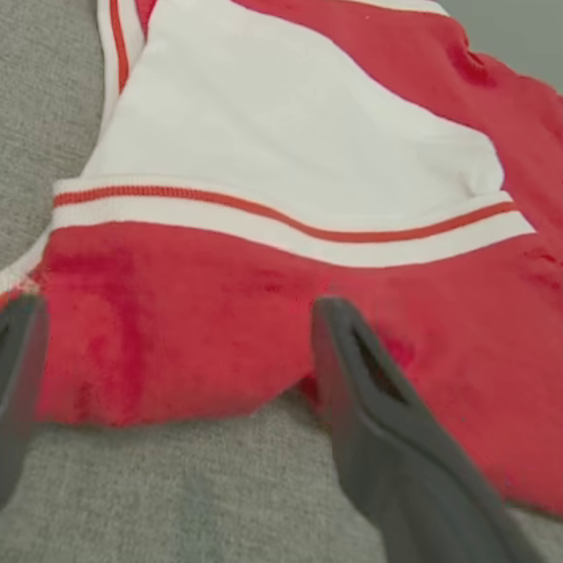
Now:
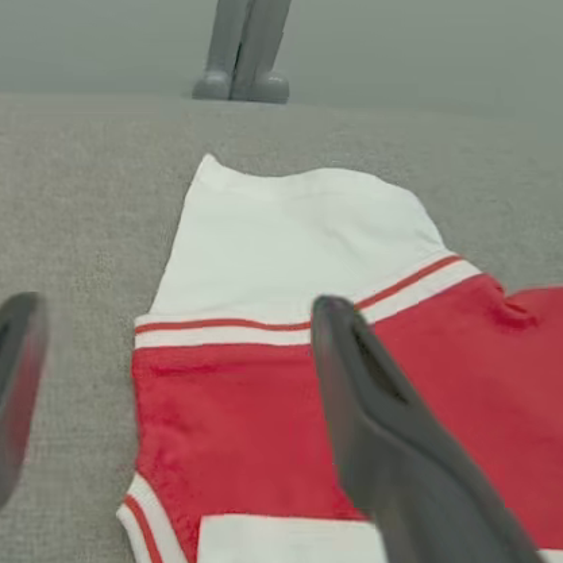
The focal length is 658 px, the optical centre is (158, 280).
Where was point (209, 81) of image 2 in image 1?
out of view
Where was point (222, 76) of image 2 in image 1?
out of view
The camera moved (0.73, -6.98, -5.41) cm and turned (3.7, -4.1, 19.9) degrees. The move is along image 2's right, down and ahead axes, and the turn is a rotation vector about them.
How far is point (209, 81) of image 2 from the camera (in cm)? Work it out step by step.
Match in image 1: out of view, so can't triangulate
Depth ≈ 71.0 cm
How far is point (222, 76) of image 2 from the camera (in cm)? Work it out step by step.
Match in image 1: out of view, so can't triangulate
Depth ≈ 71.2 cm
